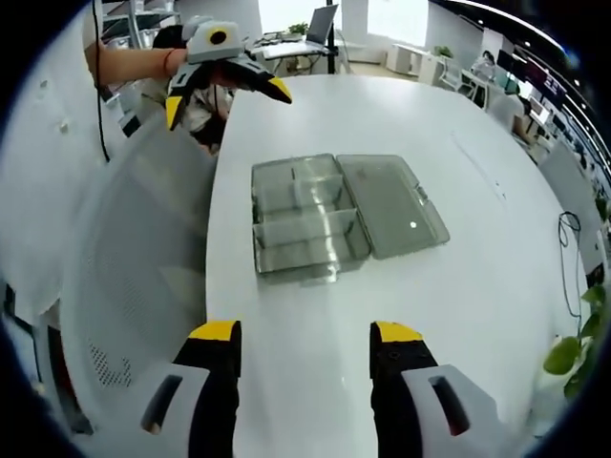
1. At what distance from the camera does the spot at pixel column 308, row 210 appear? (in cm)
~27.1 cm
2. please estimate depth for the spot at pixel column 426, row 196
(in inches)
~9.6 in
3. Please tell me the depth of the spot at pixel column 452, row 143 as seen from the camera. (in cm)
~37.2 cm
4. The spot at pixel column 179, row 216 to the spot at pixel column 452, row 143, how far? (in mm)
~598 mm
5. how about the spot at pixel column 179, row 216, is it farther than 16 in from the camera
no
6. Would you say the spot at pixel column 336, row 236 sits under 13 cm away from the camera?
no
